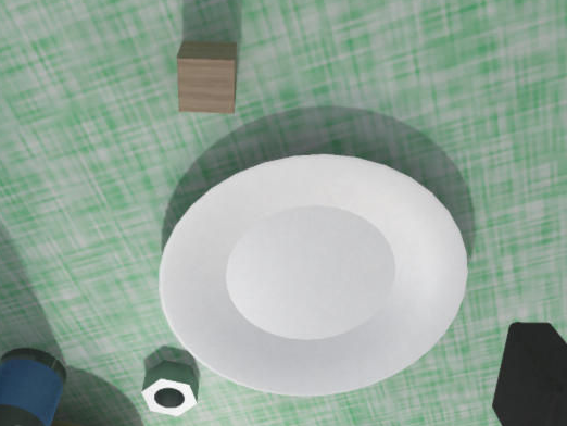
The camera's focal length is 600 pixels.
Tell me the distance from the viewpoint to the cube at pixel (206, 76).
~32 cm
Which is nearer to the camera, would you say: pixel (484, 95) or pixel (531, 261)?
pixel (484, 95)
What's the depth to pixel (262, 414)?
~50 cm
